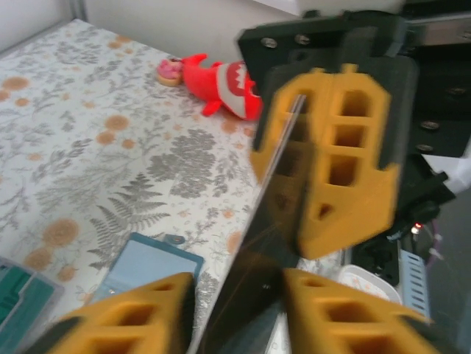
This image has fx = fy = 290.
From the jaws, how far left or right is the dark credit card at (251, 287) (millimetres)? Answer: Right by 3mm
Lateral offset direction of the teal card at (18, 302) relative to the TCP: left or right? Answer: Left
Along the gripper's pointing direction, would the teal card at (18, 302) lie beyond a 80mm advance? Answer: Yes
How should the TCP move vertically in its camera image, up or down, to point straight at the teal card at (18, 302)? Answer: Down
